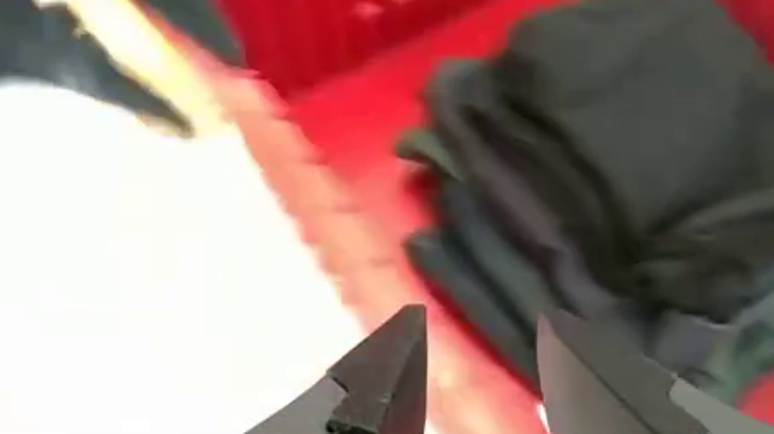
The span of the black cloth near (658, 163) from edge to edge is 201 mm.
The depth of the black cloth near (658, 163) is 336 mm.
